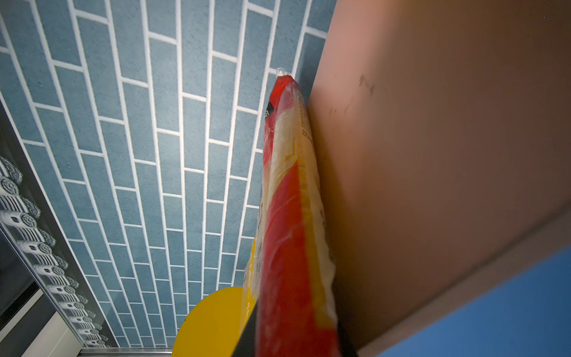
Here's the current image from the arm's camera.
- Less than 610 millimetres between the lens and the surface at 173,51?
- Yes
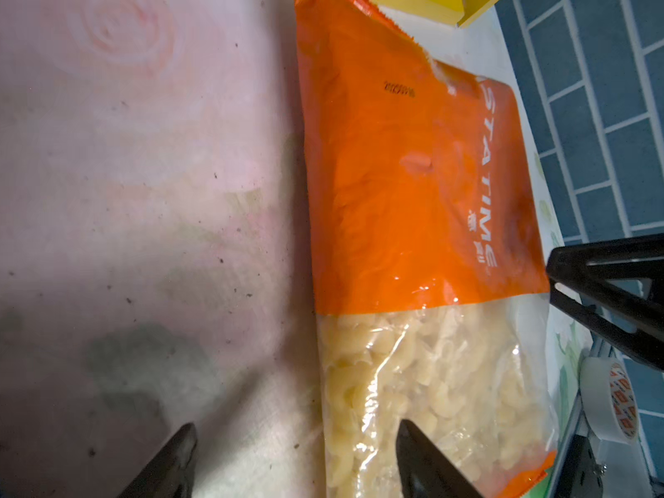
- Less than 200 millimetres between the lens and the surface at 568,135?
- No
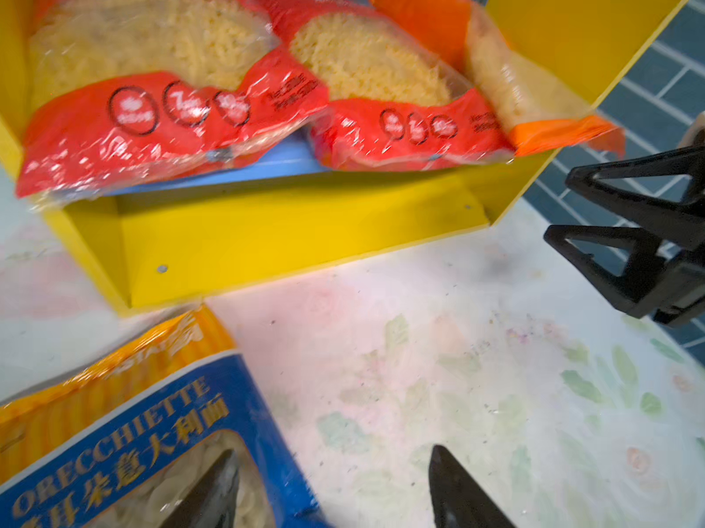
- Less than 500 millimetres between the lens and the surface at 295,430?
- Yes
